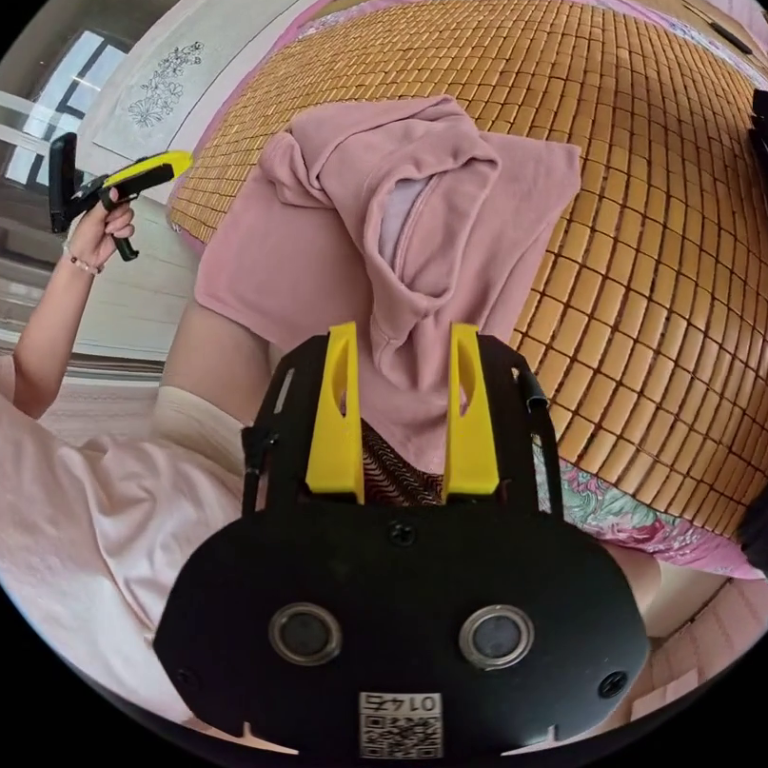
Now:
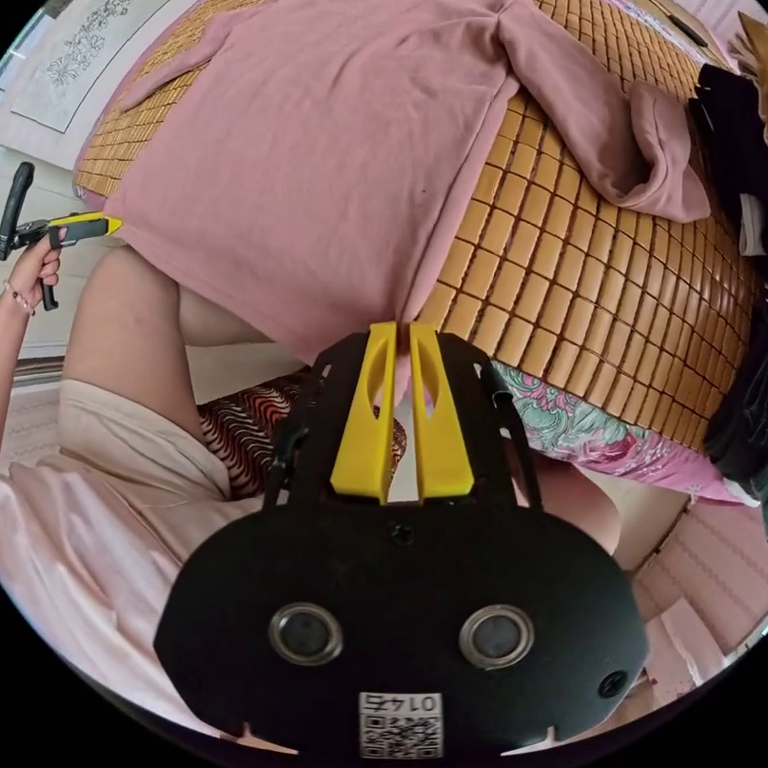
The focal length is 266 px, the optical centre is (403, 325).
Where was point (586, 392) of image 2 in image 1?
[618, 479]
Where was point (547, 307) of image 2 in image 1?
[588, 397]
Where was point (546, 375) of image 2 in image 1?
[580, 460]
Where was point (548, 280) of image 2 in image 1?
[592, 369]
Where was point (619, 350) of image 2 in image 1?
[658, 440]
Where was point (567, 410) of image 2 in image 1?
[597, 493]
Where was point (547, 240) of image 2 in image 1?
[595, 327]
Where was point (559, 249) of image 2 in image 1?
[606, 337]
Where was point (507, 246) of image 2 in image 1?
[554, 334]
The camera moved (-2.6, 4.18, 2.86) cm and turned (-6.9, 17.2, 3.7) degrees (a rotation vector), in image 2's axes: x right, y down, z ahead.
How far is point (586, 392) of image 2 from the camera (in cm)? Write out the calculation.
Match in image 1: (618, 479)
Lens distortion: too large to triangulate
Estimated depth ≈ 20.4 cm
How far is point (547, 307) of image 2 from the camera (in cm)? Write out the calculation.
Match in image 1: (588, 397)
Lens distortion: too large to triangulate
Estimated depth ≈ 20.7 cm
